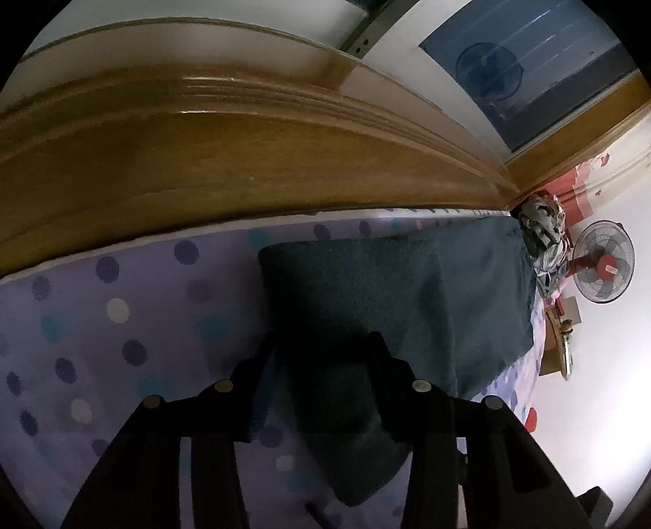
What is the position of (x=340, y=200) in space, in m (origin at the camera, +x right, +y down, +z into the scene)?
(0.012, -0.057, 0.181)

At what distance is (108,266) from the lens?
3.40 inches

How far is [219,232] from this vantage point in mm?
125

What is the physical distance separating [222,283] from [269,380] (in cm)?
5.4

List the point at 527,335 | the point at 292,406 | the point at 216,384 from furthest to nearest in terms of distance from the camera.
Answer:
the point at 527,335 > the point at 292,406 > the point at 216,384

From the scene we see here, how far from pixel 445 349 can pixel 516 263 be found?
416mm

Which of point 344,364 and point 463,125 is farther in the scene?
point 463,125

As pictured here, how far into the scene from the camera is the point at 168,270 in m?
0.104

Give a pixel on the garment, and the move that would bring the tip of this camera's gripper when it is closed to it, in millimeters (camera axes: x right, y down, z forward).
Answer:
[407,293], offset (58, -22, 37)

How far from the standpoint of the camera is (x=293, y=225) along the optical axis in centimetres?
15.3

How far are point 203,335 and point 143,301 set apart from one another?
3.3 centimetres

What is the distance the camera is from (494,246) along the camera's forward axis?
35.9 centimetres

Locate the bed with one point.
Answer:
(102,326)

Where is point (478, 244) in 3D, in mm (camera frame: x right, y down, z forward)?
(225, -45, 314)

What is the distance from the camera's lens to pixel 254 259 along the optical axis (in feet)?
0.432

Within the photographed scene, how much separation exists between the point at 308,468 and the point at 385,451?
4.8 centimetres

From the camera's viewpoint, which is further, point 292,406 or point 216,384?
point 292,406

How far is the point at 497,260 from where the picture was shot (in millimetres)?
350

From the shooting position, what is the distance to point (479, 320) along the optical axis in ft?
0.831
